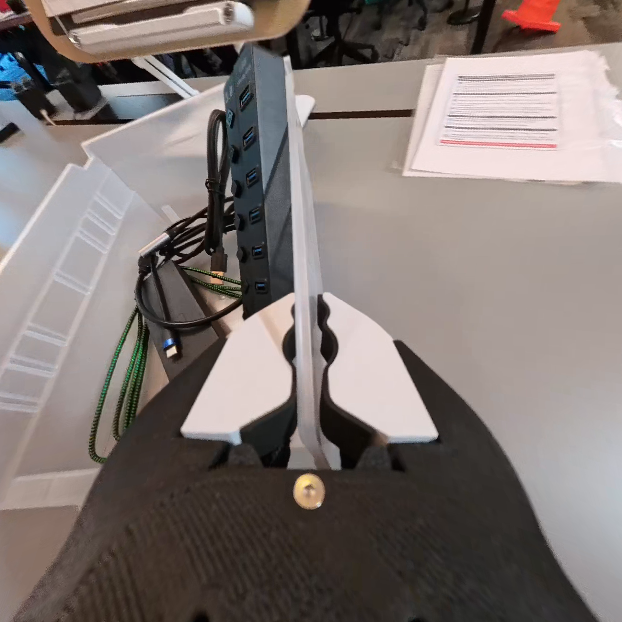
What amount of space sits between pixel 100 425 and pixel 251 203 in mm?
210

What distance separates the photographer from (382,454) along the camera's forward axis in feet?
0.198

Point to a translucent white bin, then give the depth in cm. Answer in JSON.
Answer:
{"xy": [303, 218], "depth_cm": 13.6}

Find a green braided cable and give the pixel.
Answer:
(131, 370)

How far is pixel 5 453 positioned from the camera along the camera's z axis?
0.158m

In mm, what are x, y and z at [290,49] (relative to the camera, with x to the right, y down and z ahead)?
(-125, -1621, 1617)

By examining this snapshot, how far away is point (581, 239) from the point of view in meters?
0.224

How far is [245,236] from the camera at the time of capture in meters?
0.177

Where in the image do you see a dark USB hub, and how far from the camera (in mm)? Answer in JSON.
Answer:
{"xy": [259, 188], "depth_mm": 162}

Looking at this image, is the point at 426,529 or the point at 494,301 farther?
the point at 494,301

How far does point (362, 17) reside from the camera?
2538 mm

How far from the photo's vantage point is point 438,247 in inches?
9.66

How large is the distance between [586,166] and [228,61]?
2.477m

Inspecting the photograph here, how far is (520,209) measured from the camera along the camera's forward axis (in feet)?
0.823

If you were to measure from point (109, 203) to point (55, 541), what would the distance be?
27.2 centimetres

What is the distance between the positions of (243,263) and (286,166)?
2.66 inches

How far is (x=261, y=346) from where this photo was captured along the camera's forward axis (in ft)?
0.304

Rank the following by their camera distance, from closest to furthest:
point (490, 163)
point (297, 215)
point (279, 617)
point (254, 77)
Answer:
point (279, 617) < point (297, 215) < point (254, 77) < point (490, 163)

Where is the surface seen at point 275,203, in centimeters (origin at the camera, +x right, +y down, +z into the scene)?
(-2.2, -6.7, 16.3)

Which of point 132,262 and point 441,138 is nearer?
point 132,262
